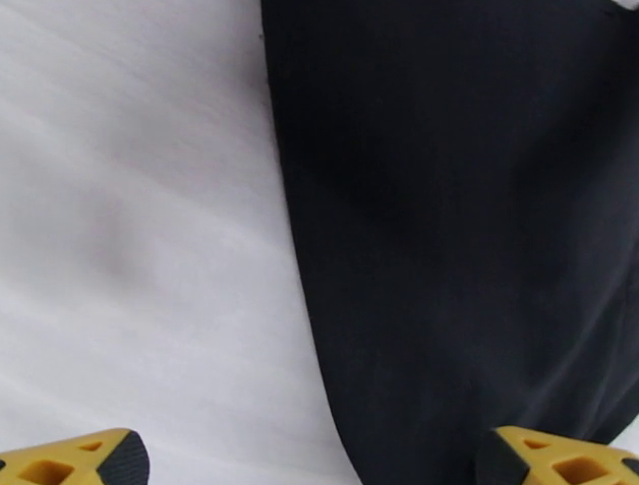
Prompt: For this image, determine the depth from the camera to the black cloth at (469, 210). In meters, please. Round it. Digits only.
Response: 0.16

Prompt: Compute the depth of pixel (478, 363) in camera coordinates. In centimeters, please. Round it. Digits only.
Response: 19

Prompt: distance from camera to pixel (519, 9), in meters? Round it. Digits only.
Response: 0.14

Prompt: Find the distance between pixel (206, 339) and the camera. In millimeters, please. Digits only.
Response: 139

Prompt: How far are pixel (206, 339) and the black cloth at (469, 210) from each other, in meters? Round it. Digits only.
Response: 0.11

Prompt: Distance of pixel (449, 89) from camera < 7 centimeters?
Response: No

